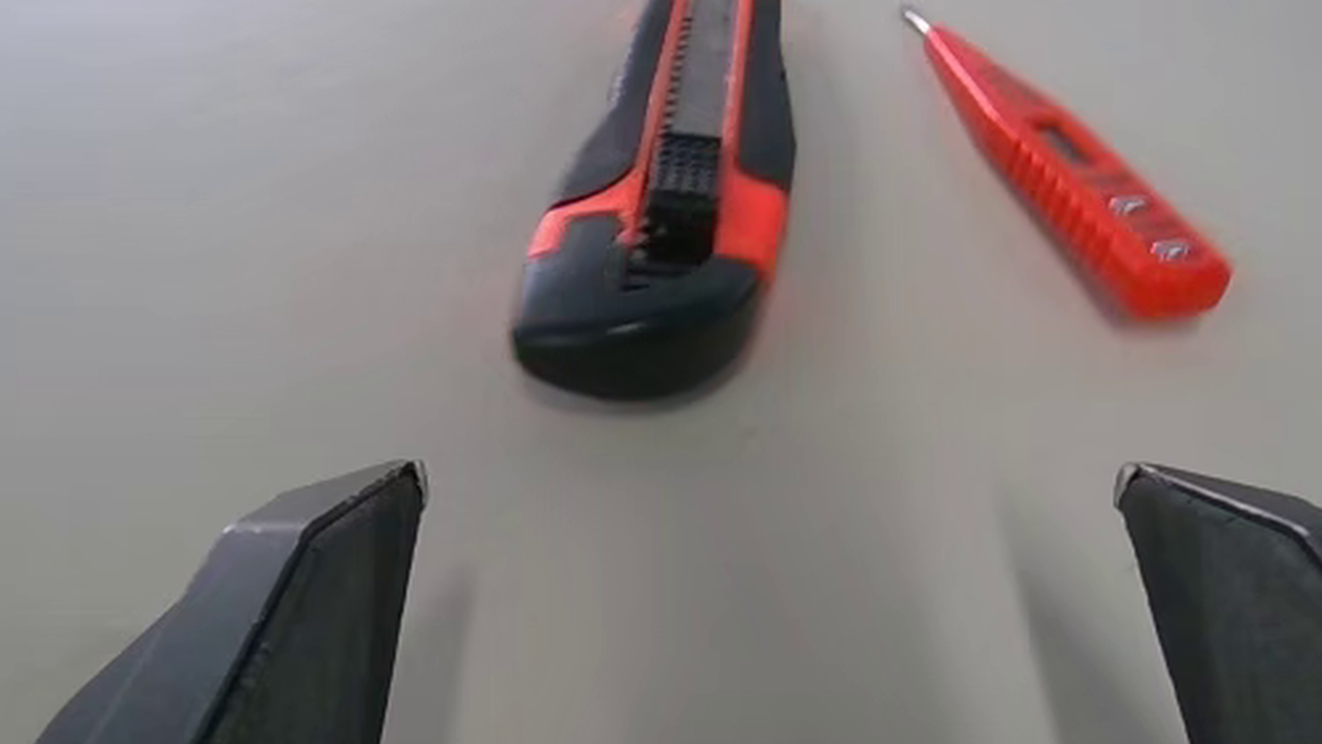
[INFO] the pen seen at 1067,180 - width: 1.7 centimetres
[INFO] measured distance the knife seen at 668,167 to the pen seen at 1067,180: 7.0 centimetres
